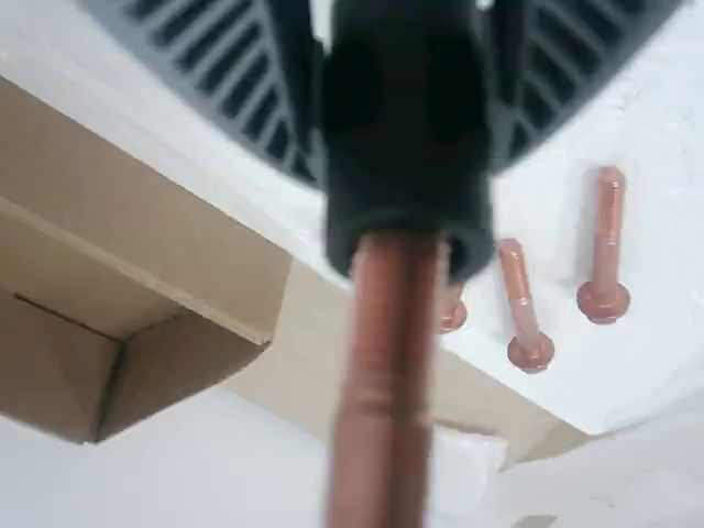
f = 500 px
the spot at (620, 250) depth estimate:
19.9 cm
